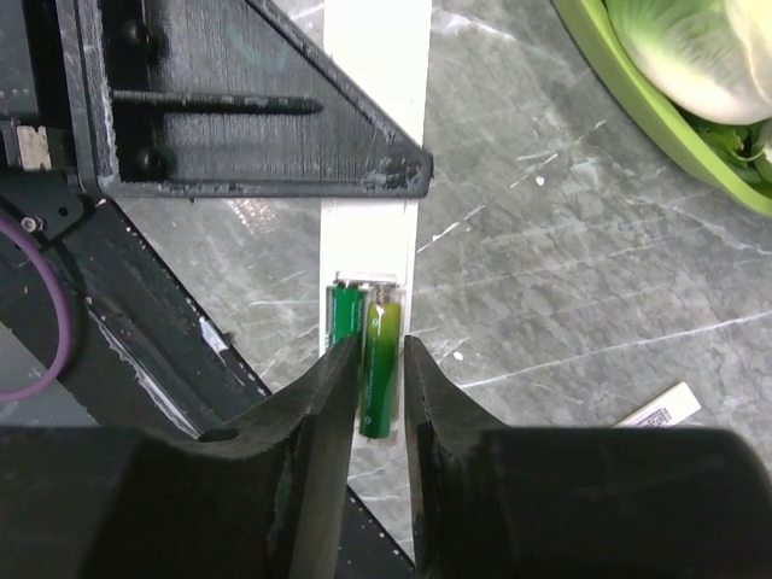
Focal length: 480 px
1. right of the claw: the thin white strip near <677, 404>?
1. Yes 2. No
1
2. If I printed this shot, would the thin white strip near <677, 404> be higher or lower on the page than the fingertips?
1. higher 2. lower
2
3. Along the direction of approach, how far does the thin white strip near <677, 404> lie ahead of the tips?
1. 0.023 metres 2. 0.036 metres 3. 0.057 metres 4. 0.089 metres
4
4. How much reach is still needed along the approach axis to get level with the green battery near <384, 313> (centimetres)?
0.6 centimetres
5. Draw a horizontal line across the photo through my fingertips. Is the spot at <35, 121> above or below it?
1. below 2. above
2
